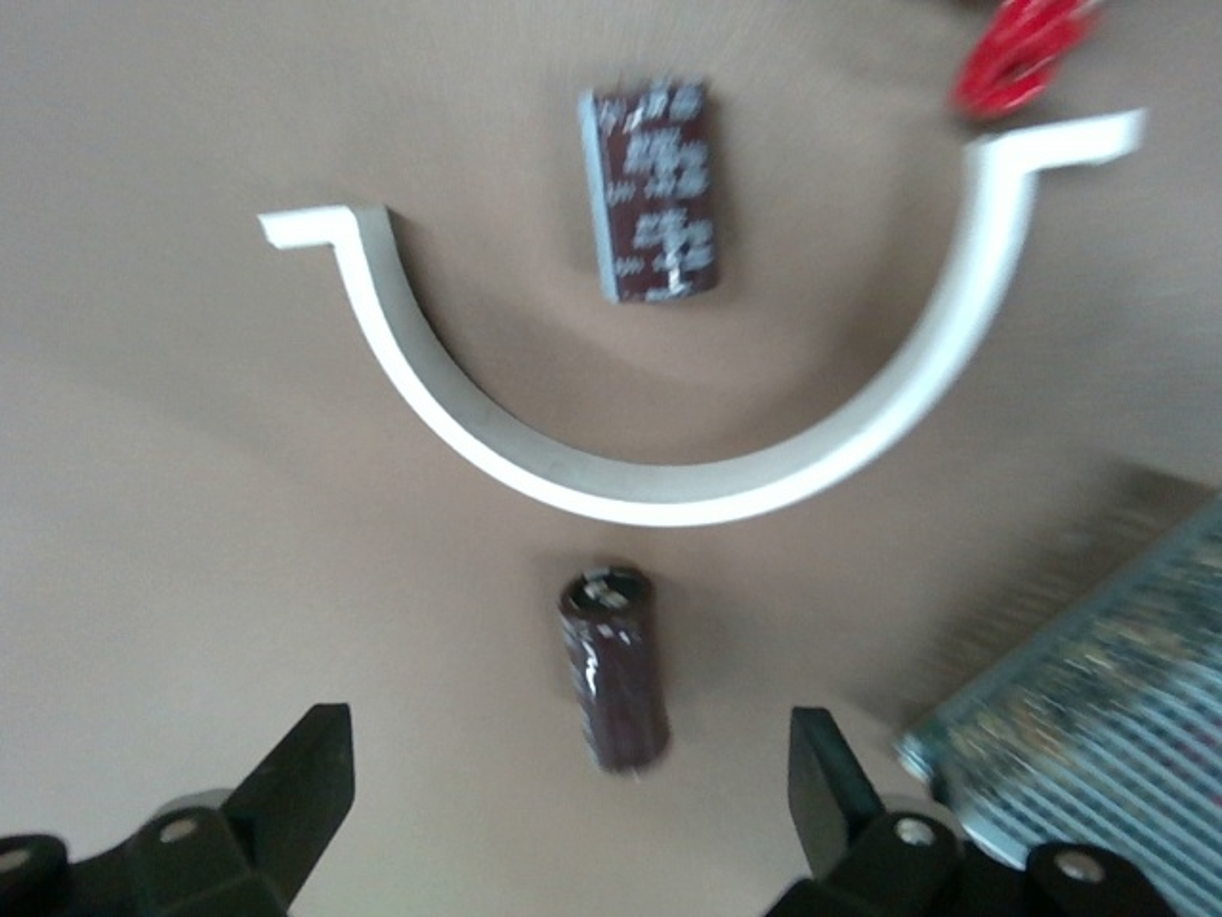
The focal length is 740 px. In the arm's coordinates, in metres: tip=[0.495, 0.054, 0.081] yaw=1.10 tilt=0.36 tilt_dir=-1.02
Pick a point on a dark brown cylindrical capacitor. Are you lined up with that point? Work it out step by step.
Dark brown cylindrical capacitor: pixel (608, 600)
Going straight down, the gripper lands at: (628, 579)
Offset right in the image ≈ -0.005 m
Offset up in the image ≈ -0.005 m
Image right, in the arm's axes = (cos(yaw), sin(yaw)) = (cos(1.10), sin(1.10)) = (0.454, 0.891)
Image up, in the arm's axes = (-sin(yaw), cos(yaw)) = (-0.891, 0.454)
Move = offset right * image right + offset up * image up = -0.005 * (0.454, 0.891) + (-0.005) * (-0.891, 0.454) = (0.002, -0.007) m
Goal = tip + move = (0.495, 0.054) + (0.002, -0.007) = (0.497, 0.047) m
Distance to move = sqrt(0.002^2 + (-0.007)^2) = 0.007 m
Lined up (within 0.02 m)? 0.007 < 0.02, so yes
